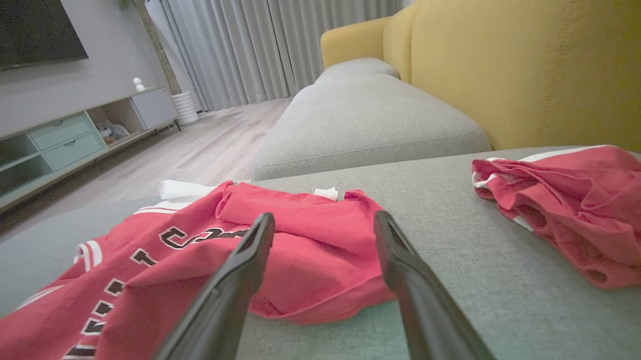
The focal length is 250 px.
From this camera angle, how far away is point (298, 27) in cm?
304.5

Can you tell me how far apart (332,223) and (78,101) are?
2876 millimetres

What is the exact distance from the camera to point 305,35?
3.089 metres

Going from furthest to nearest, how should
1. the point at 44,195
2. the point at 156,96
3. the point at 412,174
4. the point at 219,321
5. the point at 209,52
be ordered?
the point at 209,52
the point at 156,96
the point at 44,195
the point at 412,174
the point at 219,321

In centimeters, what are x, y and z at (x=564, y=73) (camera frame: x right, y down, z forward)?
(39.9, -20.9, 38.4)

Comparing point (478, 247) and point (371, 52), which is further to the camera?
point (371, 52)

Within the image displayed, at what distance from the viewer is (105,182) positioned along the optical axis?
174.0cm

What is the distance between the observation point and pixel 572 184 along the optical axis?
0.153 m

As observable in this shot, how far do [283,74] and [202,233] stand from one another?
3568 mm

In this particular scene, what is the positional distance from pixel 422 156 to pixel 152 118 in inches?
107.86

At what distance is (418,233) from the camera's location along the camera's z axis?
218 mm

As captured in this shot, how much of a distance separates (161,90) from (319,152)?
275.0 cm

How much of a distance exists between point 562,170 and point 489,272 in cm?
8.4

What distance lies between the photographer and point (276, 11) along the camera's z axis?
2.982 meters

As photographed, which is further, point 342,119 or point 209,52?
point 209,52

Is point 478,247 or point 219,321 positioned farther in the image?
point 478,247

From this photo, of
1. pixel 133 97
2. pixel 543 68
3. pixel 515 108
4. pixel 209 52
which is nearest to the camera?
pixel 543 68

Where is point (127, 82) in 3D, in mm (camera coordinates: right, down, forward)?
(-2002, -1223, 2481)

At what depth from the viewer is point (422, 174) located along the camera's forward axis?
1.048 feet

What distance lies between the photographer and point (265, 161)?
0.586m

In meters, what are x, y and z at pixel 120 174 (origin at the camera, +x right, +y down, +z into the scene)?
(-1.505, -0.192, 1.816)

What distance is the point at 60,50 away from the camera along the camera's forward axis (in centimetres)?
180.4

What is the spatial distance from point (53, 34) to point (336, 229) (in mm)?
2897
